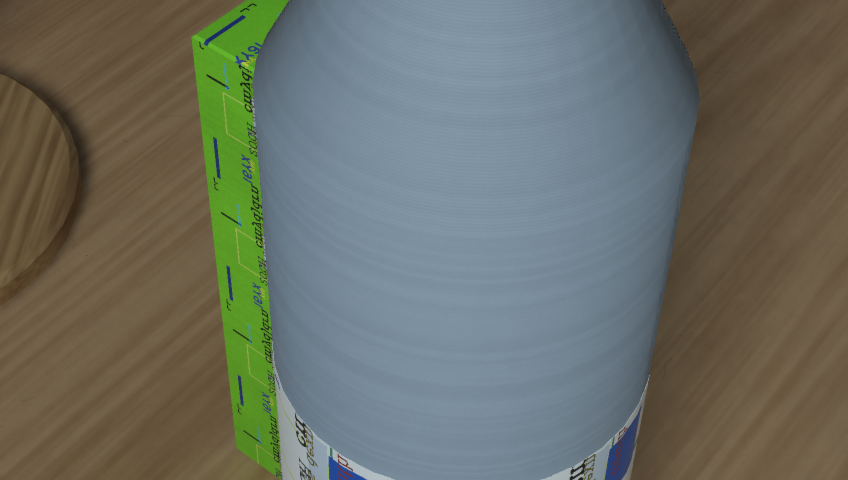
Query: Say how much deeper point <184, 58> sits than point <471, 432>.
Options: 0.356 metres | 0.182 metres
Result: 0.356 metres
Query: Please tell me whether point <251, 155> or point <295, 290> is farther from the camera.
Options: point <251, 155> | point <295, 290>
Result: point <251, 155>
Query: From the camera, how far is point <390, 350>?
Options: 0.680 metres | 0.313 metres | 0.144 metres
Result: 0.313 metres
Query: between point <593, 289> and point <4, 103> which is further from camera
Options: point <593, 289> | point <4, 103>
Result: point <4, 103>
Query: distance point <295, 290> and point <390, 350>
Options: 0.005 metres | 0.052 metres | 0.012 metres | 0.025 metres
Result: 0.025 metres
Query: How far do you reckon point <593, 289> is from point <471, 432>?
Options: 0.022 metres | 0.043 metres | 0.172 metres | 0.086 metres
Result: 0.043 metres
